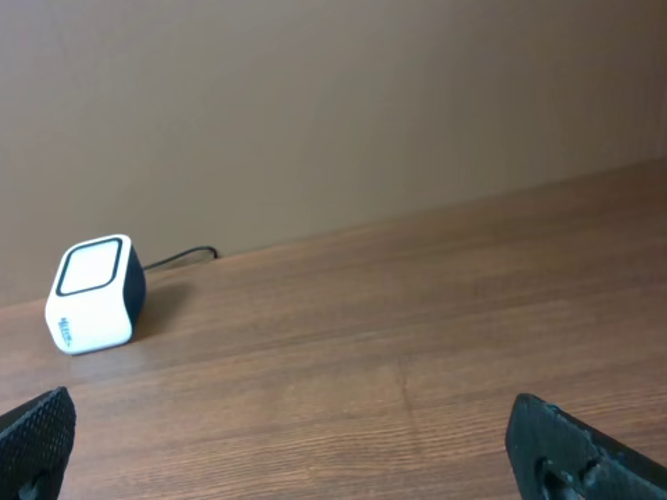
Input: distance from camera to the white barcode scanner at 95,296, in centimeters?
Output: 45.7cm
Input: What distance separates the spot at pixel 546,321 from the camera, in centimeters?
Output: 39.5cm
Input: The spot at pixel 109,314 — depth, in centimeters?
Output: 45.8cm
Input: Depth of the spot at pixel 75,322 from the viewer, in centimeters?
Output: 45.6cm
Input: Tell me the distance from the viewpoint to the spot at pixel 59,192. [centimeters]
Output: 56.4cm
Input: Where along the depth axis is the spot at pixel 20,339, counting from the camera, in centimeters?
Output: 52.6cm
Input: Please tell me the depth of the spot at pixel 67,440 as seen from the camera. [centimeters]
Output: 8.8cm
